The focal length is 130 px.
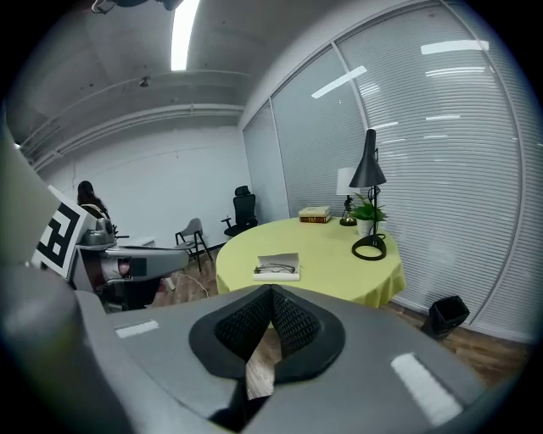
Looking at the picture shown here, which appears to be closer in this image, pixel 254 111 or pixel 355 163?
pixel 355 163

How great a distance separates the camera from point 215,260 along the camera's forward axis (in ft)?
6.87

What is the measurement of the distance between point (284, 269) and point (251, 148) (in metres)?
2.38

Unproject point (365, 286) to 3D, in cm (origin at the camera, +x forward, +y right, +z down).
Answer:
(30.2, 27.3, 19.8)

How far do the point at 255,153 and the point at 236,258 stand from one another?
2078 millimetres

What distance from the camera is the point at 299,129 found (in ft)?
4.09

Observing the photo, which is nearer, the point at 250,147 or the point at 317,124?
the point at 317,124

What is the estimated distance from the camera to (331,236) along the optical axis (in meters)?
0.68

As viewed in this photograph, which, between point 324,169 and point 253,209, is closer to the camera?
point 324,169

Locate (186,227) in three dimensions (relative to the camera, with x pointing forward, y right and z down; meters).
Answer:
(2.216, -1.663, 0.175)

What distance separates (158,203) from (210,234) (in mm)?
1193

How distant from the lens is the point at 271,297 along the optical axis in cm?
10.1

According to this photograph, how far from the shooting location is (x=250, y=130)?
6.854ft

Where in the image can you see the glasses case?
(276, 268)

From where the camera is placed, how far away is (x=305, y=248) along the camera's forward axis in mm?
599

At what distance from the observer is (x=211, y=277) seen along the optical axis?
5.327 feet

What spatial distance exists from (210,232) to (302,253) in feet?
7.64

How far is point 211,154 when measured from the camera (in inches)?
89.74
